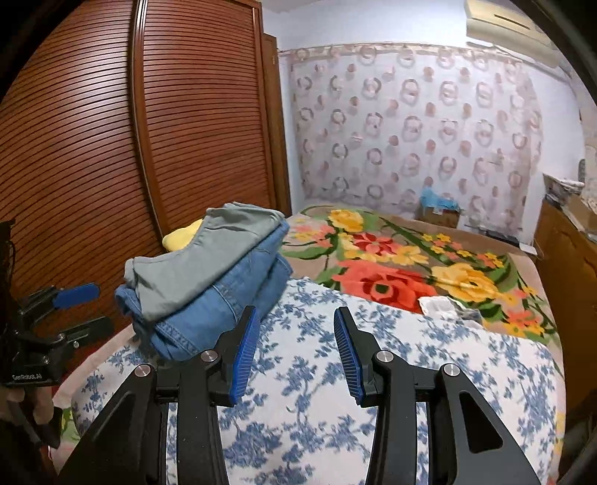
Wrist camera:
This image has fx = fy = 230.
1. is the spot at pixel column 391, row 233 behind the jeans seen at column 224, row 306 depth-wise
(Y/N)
Y
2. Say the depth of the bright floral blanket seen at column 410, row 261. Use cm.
Roughly 91.1 centimeters from the viewpoint.
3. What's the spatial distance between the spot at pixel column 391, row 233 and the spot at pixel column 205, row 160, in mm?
956 millimeters or so.
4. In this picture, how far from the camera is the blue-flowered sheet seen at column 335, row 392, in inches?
It's roughly 9.6 inches from the lens.
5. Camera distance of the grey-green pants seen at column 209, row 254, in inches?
The depth is 12.3 inches.
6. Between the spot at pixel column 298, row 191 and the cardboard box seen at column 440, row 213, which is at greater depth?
The spot at pixel column 298, row 191, I'd say.
